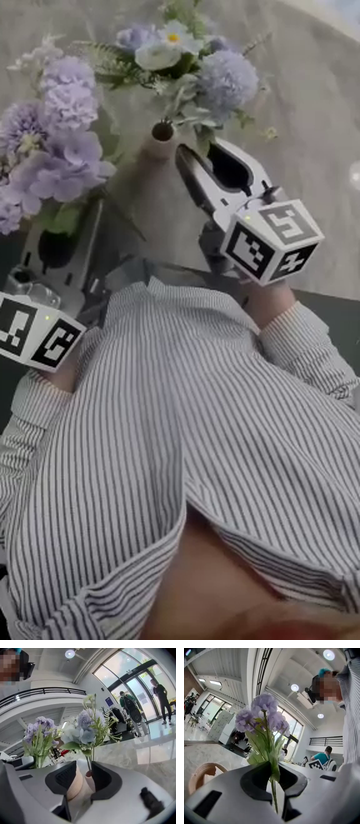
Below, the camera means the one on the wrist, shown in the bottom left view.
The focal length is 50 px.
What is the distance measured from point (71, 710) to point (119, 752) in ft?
10.927

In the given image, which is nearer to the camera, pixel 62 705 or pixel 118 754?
pixel 118 754

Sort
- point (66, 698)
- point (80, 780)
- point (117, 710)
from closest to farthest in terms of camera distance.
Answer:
point (80, 780), point (66, 698), point (117, 710)

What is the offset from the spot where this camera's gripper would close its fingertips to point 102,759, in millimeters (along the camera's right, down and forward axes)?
(142, 140, 297)

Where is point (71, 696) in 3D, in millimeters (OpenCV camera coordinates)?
(-696, -1722, 1844)

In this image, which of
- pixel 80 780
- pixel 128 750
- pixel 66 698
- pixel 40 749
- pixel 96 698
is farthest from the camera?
pixel 96 698

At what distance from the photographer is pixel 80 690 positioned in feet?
9.222

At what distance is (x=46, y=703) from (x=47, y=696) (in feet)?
0.839

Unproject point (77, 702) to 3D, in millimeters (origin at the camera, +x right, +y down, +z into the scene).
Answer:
(-447, -1575, 2104)

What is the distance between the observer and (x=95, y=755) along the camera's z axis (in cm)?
52.4

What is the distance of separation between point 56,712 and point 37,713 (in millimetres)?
969

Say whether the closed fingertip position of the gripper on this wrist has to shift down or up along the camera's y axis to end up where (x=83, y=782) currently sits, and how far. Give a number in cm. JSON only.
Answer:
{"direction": "down", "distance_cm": 22.5}

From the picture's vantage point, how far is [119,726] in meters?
2.563

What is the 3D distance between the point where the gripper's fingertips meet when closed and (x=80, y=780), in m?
0.250

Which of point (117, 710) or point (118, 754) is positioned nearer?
point (118, 754)

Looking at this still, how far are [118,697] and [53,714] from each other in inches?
149.91

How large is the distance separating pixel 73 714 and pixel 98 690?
2.342 metres

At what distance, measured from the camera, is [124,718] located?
2174 millimetres

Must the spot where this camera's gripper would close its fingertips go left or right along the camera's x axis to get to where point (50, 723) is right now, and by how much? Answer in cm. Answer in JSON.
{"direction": "left", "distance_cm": 12.7}

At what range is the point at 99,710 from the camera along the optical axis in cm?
308.0

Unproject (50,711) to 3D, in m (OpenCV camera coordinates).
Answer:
(-1.763, -1.176, 1.986)

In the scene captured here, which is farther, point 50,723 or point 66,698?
point 66,698

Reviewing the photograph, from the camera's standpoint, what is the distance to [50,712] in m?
1.978

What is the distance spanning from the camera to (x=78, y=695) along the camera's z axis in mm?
2115

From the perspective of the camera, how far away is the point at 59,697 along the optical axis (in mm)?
1553

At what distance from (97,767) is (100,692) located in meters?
3.732

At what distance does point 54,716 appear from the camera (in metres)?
2.473
